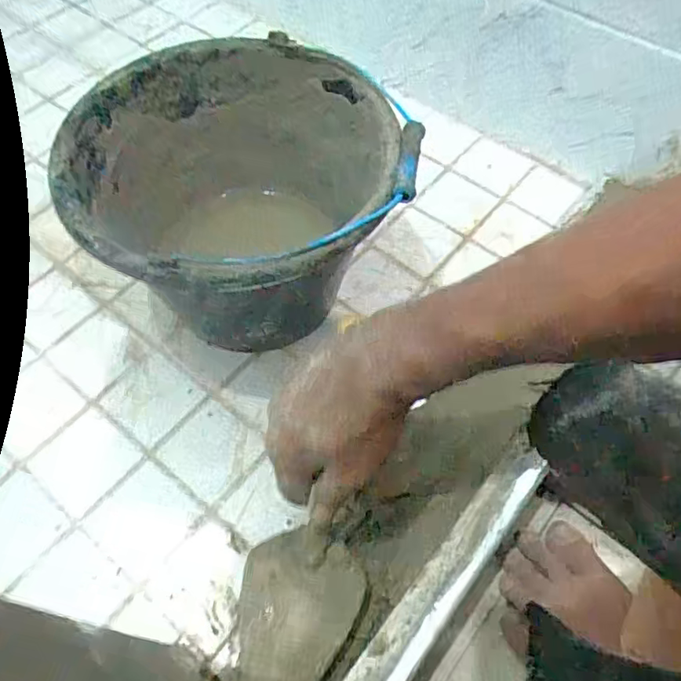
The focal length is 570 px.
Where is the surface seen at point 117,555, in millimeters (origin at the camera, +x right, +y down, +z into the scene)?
(-191, 184, 489)

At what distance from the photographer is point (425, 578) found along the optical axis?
1.405 feet

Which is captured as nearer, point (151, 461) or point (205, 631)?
point (205, 631)

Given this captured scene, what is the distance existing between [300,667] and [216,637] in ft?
0.30

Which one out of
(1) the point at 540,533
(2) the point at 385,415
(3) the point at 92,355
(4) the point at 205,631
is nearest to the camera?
(2) the point at 385,415

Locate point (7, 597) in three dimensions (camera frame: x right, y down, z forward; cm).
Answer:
(-27.0, 20.8, 46.2)

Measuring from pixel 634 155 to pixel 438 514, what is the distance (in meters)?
0.48

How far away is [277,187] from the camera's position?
2.072 ft

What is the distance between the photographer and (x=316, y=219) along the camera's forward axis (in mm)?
667

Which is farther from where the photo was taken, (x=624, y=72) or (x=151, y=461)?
(x=624, y=72)

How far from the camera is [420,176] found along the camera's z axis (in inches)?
28.00

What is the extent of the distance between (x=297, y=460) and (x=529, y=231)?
0.46 metres

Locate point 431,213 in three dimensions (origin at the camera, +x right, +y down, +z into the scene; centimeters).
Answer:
(11.1, -15.6, 69.8)

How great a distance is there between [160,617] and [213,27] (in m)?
0.92

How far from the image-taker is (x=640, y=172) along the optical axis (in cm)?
66.5

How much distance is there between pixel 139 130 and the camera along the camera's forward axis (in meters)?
0.54

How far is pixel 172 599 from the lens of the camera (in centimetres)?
47.4

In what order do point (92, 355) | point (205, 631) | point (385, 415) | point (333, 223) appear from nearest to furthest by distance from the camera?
point (385, 415) < point (205, 631) < point (92, 355) < point (333, 223)

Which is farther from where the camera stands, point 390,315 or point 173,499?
point 173,499

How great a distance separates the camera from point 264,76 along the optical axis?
53.5cm

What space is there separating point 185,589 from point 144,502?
0.283ft

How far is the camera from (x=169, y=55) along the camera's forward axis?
520 millimetres

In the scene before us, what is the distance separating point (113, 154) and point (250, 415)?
0.27 metres
